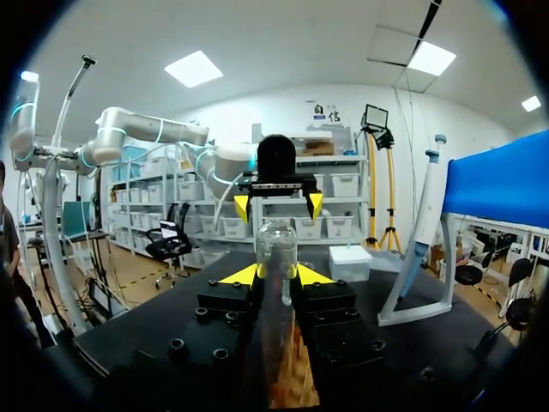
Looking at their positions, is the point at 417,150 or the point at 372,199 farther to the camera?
the point at 417,150

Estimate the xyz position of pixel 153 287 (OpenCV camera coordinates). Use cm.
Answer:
(-141.2, 98.8, 153.0)

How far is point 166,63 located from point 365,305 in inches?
106.90

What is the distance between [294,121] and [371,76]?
1.34 metres

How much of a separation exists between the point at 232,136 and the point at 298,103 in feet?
3.47

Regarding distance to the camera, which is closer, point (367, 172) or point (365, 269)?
point (365, 269)

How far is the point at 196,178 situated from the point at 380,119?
8.400ft

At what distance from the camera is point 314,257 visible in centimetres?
63.5

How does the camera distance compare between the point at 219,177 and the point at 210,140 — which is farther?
the point at 210,140

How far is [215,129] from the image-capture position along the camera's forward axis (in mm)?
2570

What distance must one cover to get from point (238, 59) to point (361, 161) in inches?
75.87

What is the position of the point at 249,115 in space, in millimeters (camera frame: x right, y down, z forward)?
(-424, -1253, 2450)

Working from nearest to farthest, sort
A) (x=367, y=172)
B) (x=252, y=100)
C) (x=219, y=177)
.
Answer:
1. (x=219, y=177)
2. (x=367, y=172)
3. (x=252, y=100)

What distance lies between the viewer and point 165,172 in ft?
7.05

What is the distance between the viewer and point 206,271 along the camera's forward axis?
0.51 m

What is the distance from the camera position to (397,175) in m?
1.99

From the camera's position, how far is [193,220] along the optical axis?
207.7 centimetres

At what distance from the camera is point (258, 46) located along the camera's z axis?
1.47m

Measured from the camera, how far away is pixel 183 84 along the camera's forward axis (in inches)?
78.06

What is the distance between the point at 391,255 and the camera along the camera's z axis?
1.521 feet

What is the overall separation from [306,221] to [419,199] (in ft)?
5.52

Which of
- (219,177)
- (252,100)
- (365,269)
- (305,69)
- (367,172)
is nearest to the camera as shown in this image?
(365,269)

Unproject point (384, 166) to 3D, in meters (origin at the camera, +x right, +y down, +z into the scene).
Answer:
(1.376, -0.430, 2.020)
